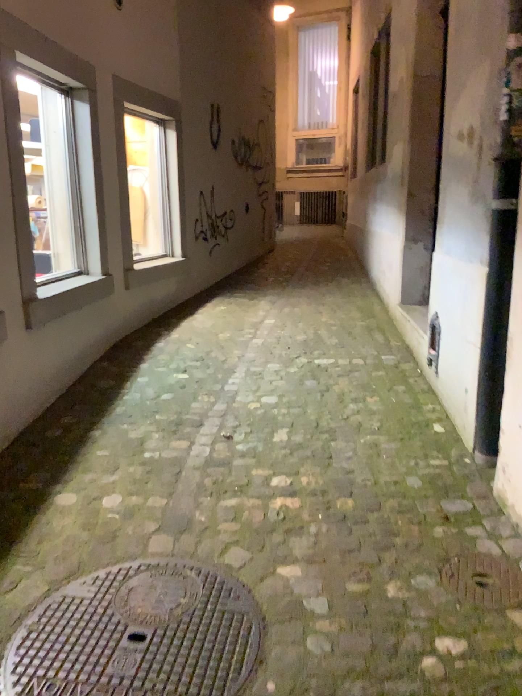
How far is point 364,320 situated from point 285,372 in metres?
1.26

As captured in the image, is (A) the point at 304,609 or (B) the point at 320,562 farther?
(B) the point at 320,562

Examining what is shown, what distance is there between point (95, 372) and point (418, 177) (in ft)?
8.80

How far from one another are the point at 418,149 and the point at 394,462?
8.72 feet

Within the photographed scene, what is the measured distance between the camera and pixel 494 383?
2.34 metres

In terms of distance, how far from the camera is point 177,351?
13.0 ft

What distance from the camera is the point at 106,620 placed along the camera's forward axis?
1.68 m

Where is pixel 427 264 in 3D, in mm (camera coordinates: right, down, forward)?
(1190, -546, 4129)

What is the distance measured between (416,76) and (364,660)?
385cm

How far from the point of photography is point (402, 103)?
14.0 ft

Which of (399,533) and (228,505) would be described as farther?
(228,505)

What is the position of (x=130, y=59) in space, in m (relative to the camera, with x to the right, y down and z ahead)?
(-0.91, -1.97, 4.06)

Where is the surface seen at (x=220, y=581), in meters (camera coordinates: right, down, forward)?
(-0.13, 0.76, 1.83)

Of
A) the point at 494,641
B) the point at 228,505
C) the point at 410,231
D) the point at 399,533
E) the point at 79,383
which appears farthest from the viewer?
the point at 410,231

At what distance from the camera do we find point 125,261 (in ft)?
13.6

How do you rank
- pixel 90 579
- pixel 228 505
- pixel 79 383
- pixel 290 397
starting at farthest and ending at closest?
1. pixel 79 383
2. pixel 290 397
3. pixel 228 505
4. pixel 90 579

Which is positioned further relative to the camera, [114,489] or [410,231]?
[410,231]

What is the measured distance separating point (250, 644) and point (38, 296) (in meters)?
2.06

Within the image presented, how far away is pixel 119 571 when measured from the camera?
6.19 feet

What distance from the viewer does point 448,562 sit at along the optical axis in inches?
74.7

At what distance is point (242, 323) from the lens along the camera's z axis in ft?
15.0

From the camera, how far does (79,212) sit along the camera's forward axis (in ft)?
12.8

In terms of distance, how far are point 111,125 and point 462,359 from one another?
2673 mm
